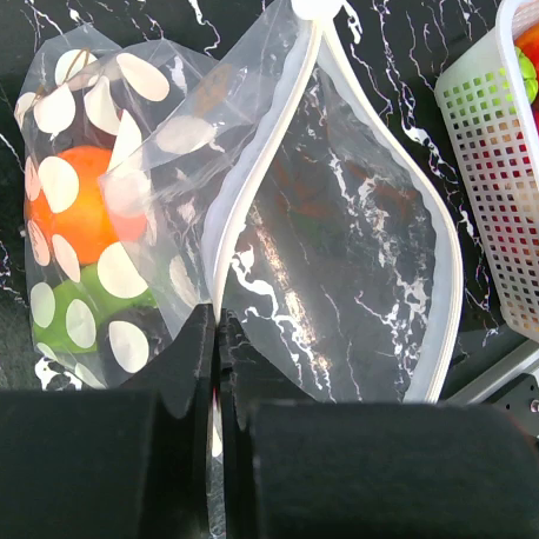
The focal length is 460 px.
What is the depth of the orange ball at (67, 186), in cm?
25.7
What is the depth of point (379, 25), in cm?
42.5
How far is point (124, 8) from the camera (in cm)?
34.3
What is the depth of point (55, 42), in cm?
32.4
